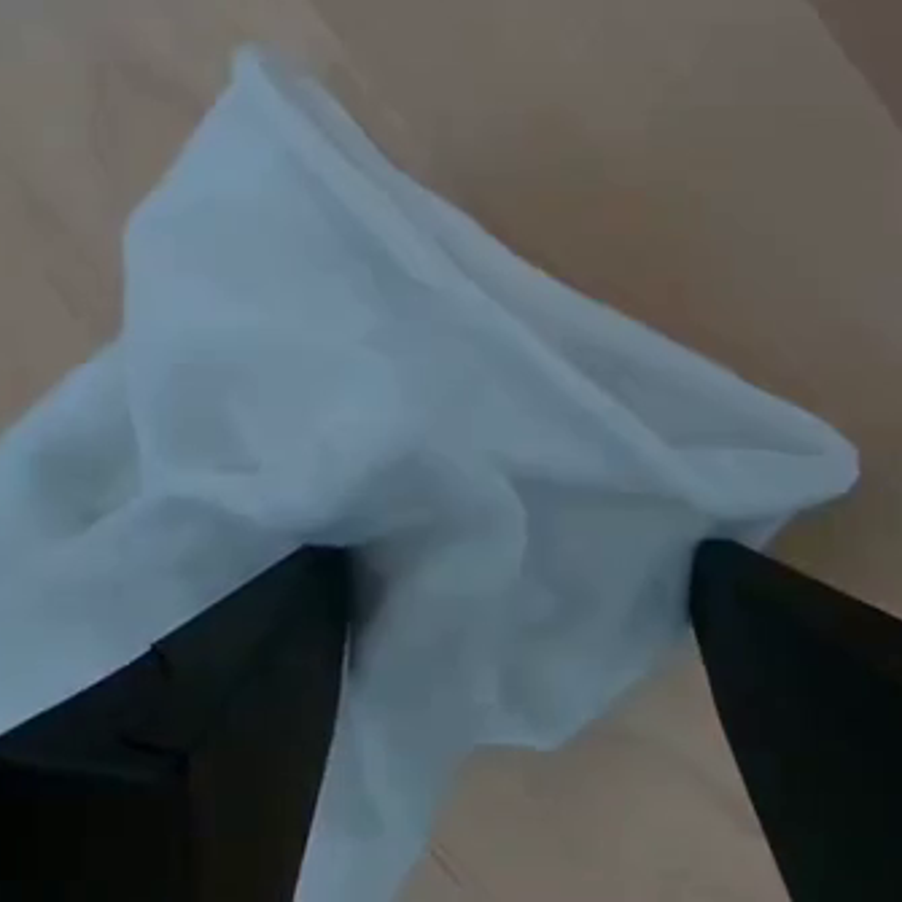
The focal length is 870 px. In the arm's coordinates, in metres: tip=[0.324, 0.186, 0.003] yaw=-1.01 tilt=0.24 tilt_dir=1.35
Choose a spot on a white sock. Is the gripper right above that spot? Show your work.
White sock: at (375, 445)
Where the gripper would land: (528, 561)
Error right in the picture ≈ -0.019 m
Error up in the picture ≈ 0.015 m
Picture right, in the arm's axes = (cos(yaw), sin(yaw)) = (cos(-1.01), sin(-1.01)) = (0.532, -0.847)
Picture up, in the arm's axes = (-sin(yaw), cos(yaw)) = (0.847, 0.532)
Move = error right * picture right + error up * picture up = -0.019 * (0.532, -0.847) + 0.015 * (0.847, 0.532) = (0.003, 0.024) m
Goal = tip + move = (0.324, 0.186) + (0.003, 0.024) = (0.327, 0.210) m
Length of the move = sqrt(0.003^2 + 0.024^2) = 0.024 m
Lined up (within 0.02 m)? 0.024 >= 0.02, so no
